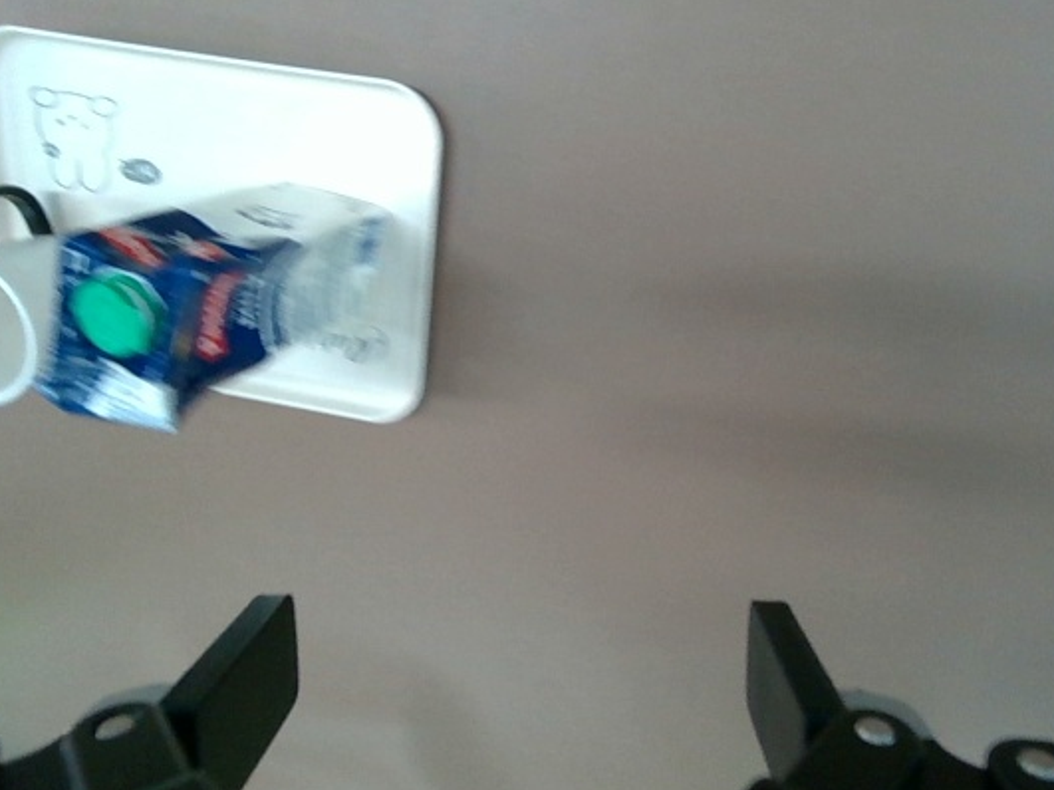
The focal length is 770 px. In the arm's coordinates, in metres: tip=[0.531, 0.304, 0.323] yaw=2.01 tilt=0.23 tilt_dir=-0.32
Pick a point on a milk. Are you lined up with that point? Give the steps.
Milk: pixel (179, 316)
Where the gripper would land: (640, 291)
Gap right in the picture ≈ -0.176 m
Gap up in the picture ≈ 0.027 m, after correcting for the viewing angle (in raw pixels, the point is below the landing spot)
Picture right, in the arm's axes = (cos(yaw), sin(yaw)) = (cos(2.01), sin(2.01)) = (-0.425, 0.905)
Picture up, in the arm's axes = (-sin(yaw), cos(yaw)) = (-0.905, -0.425)
Move = gap right × picture right + gap up × picture up = -0.176 × (-0.425, 0.905) + 0.027 × (-0.905, -0.425) = (0.050, -0.171) m
Goal = tip + move = (0.531, 0.304) + (0.050, -0.171) = (0.581, 0.133) m
Distance to move = √(0.050² + (-0.171)²) = 0.178 m
Lined up (within 0.02 m)? 0.178 ≥ 0.02, so no
